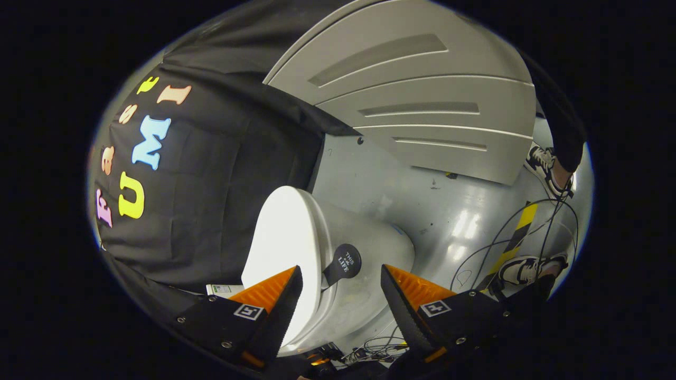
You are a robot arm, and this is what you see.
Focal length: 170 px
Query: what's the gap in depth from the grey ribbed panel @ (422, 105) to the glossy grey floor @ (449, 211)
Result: 11.0 inches
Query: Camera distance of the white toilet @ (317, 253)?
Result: 8.1 inches
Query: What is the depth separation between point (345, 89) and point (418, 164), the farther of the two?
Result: 11.3 inches
